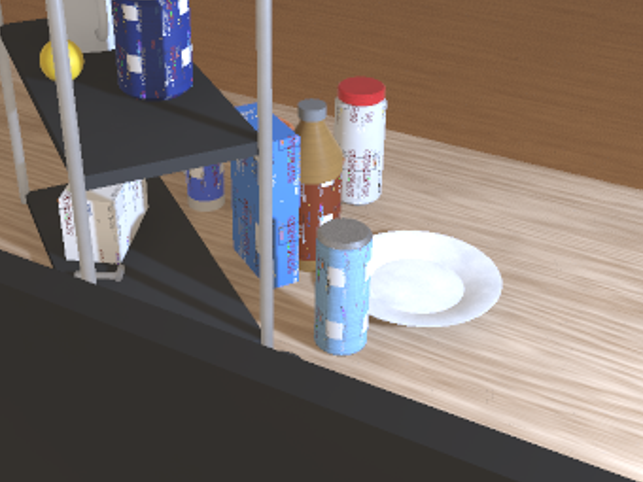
If you stretched a string from the jar seen at (152, 31) straight to the plate seen at (430, 280), how long would it be (centimeters)? Format: JSON Answer: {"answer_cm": 41.5}
Is it the case that the box seen at (282, 203) lies farther from the camera than the surface at (396, 220)? Format: JSON Answer: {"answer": false}
Work out how far the jar seen at (152, 31) is from the camera's viewpoint. [centimeters] Format: JSON Answer: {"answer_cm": 86.3}
